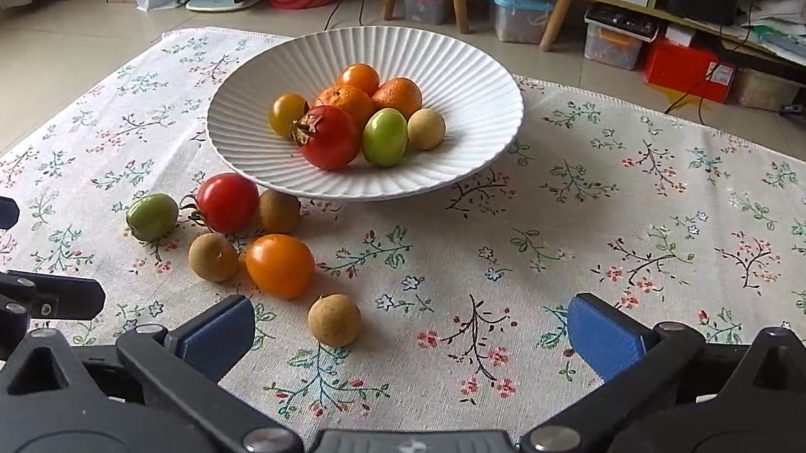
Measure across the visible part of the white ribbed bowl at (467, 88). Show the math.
Actual span ≈ 20.6 cm
Edges: (207, 124), (524, 104)
Span in pixels = √((524 - 207)² + (124 - 104)²) = 318 px
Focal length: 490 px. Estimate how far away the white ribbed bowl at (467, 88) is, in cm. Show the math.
Depth = focal length × actual span / span in pixels = 490 × 20.6 / 318 = 31.7 cm
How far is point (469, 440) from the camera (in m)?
0.057
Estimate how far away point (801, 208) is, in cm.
30.2
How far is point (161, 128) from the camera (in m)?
0.359
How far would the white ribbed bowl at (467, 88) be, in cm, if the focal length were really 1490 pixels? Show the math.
Depth = focal length × actual span / span in pixels = 1490 × 20.6 / 318 = 96.5 cm
